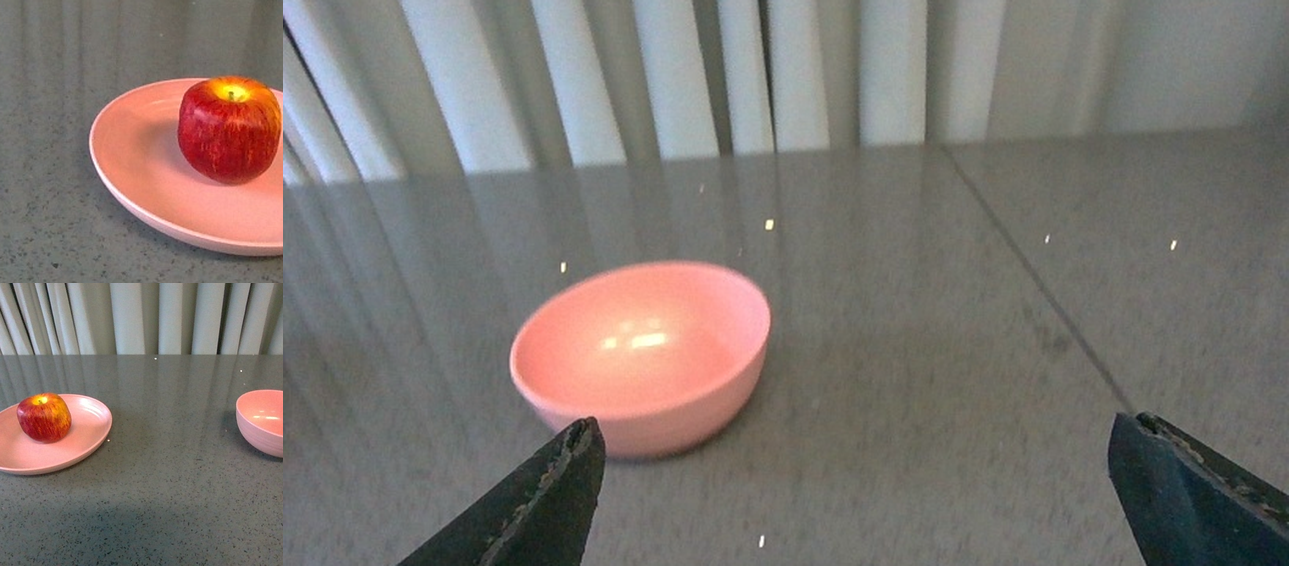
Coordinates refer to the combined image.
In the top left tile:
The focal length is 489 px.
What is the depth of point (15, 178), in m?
0.35
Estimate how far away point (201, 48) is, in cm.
56.5
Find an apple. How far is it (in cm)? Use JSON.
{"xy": [229, 128], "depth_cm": 30.2}
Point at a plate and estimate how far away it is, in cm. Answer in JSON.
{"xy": [138, 168], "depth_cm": 35.2}
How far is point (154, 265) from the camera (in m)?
0.28
